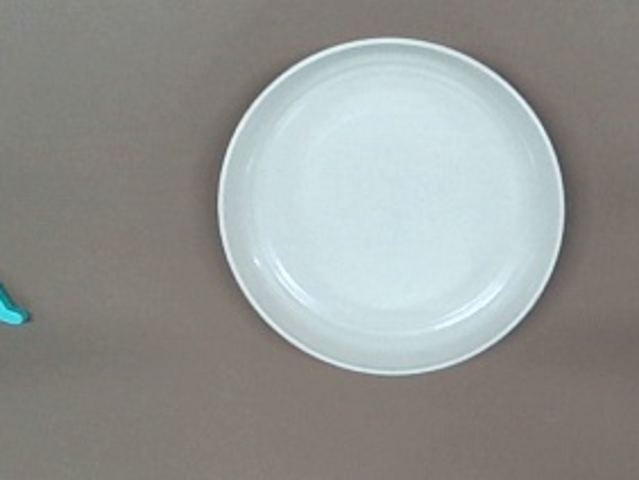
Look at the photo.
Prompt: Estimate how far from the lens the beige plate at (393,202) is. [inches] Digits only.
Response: 21

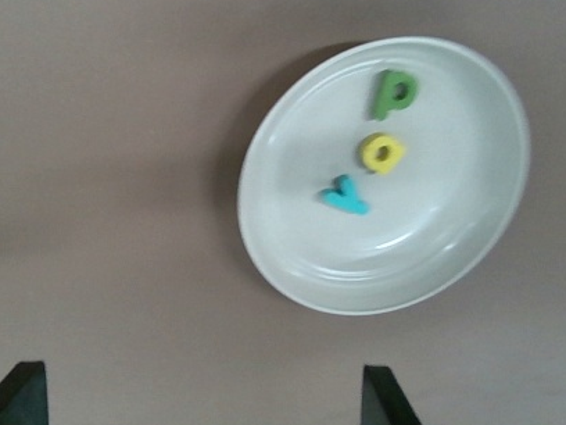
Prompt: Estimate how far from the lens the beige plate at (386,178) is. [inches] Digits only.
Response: 15

